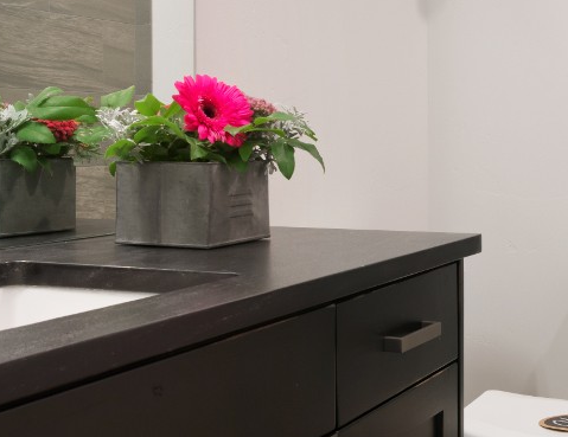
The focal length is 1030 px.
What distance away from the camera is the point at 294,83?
2.27 meters

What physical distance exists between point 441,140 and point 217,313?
2114 mm

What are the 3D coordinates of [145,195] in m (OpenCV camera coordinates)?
(-0.18, -0.03, 1.35)

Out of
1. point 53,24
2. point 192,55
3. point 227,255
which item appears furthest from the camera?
point 192,55

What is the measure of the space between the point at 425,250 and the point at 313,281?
331 mm

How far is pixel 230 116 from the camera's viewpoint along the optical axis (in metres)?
1.33

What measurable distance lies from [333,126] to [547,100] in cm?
66

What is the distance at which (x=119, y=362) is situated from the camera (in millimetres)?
722

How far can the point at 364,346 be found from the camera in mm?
1172

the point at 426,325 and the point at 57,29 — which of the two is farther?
the point at 57,29

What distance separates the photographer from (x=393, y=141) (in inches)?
106

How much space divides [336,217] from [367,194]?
0.56 feet

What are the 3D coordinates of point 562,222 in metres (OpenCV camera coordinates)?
(0.73, 0.01, 2.72)

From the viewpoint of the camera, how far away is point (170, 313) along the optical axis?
2.62 feet

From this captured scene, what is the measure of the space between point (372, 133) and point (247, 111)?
1260 mm

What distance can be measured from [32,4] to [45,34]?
0.05 meters

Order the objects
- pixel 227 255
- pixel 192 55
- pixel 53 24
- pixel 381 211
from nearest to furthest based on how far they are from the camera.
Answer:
pixel 227 255 → pixel 53 24 → pixel 192 55 → pixel 381 211

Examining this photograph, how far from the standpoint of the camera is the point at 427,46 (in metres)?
2.88

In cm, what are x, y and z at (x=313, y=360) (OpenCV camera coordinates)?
(3, 15, 105)

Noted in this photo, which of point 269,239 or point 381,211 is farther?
point 381,211

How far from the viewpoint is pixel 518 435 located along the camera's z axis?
2.02 metres

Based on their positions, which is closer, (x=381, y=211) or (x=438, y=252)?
(x=438, y=252)

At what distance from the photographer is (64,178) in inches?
59.8
